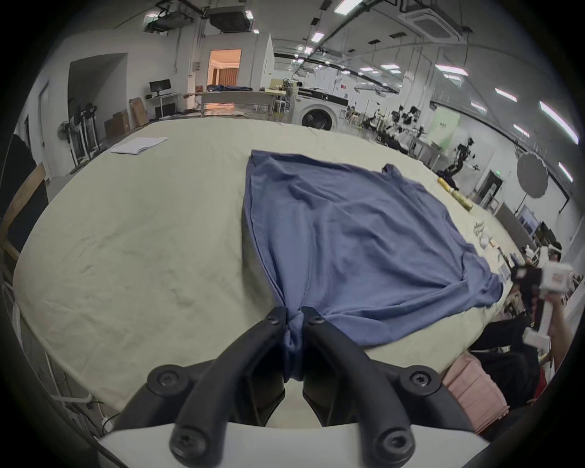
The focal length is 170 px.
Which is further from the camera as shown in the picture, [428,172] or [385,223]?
[428,172]

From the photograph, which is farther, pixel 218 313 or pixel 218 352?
pixel 218 313

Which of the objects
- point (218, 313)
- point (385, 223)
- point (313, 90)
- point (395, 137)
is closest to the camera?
point (218, 313)

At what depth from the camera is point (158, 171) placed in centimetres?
30.9

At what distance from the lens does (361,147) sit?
0.779 metres

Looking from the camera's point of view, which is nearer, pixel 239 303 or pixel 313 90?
pixel 239 303

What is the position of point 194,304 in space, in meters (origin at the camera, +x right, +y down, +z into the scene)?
(-0.106, 0.076, 0.157)

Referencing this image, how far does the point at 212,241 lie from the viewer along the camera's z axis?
220 mm

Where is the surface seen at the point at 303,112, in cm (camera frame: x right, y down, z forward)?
(11.0, -134.0, 159.3)

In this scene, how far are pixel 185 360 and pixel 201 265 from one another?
0.369 feet

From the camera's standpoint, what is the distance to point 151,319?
0.426ft

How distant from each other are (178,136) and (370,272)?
72.8 cm

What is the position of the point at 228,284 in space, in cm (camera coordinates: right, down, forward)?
(-7.3, 5.7, 18.4)

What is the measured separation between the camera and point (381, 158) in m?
0.711

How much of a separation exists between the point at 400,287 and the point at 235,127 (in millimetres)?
820

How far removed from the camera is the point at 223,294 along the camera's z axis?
0.574 feet

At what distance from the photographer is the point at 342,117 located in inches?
64.83

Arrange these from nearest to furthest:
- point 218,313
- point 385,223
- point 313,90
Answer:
1. point 218,313
2. point 385,223
3. point 313,90

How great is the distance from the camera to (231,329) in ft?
0.495

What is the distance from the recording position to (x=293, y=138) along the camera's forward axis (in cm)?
62.5

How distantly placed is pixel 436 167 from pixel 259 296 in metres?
6.193

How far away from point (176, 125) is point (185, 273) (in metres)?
0.873

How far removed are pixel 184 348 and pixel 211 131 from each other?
0.715 metres
